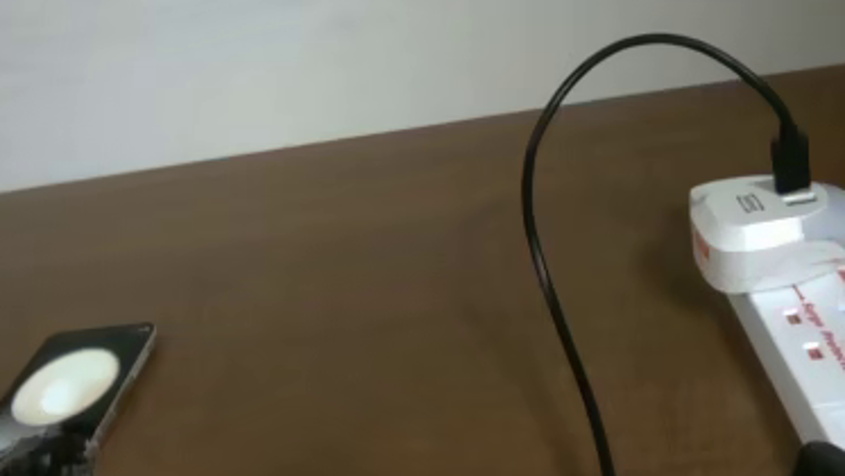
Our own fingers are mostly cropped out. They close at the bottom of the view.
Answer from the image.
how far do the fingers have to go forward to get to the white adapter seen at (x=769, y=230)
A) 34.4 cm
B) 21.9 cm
B)
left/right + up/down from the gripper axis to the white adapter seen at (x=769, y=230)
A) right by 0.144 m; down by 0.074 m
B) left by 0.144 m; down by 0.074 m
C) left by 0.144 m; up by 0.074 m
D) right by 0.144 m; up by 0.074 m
A)
